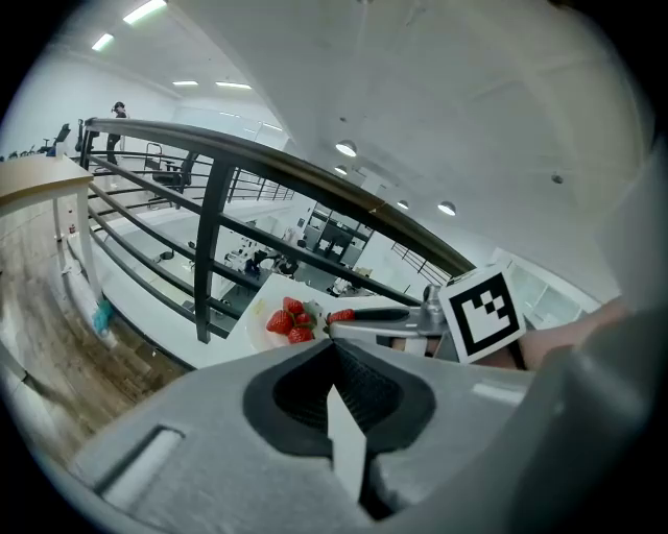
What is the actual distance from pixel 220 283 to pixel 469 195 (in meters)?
7.436

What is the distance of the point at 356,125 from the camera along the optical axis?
341.6 centimetres

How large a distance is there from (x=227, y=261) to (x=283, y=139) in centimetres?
410.7

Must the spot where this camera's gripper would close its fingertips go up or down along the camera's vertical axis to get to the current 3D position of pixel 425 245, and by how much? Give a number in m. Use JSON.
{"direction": "up", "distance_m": 0.109}

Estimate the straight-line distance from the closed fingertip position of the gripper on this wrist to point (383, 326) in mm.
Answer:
59

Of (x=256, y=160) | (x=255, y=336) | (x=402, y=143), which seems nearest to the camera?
(x=255, y=336)

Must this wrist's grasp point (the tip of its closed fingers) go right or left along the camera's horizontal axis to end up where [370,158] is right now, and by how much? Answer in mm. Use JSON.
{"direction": "right", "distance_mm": 1282}

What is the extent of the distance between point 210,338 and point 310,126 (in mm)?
5467

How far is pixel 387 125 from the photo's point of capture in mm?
2977

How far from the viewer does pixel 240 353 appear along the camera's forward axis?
0.158 meters

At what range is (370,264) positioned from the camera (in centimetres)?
858.7

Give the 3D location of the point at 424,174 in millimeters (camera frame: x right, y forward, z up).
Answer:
(2829, 4100, 2778)

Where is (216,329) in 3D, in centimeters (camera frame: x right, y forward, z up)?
(-59.2, 66.4, -33.2)

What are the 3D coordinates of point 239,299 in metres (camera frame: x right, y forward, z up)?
(-2.811, 4.290, -1.081)

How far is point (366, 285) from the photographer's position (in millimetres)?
513

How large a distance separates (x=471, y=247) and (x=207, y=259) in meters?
6.510

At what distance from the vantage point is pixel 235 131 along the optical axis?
11.901 ft

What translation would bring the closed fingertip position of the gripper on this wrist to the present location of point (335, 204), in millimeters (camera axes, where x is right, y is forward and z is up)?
(-1, 287, 208)

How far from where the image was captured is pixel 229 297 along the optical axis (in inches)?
163.75

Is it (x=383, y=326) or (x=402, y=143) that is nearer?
(x=383, y=326)

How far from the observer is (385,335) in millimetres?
140

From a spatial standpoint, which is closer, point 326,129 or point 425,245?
point 425,245

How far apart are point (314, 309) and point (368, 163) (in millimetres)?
6389

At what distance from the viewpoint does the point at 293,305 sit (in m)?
0.231

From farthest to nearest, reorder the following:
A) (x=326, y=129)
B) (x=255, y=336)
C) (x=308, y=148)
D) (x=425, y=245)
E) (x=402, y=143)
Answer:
(x=308, y=148), (x=326, y=129), (x=402, y=143), (x=425, y=245), (x=255, y=336)

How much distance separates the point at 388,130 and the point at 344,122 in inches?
49.03

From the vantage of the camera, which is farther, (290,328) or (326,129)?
(326,129)
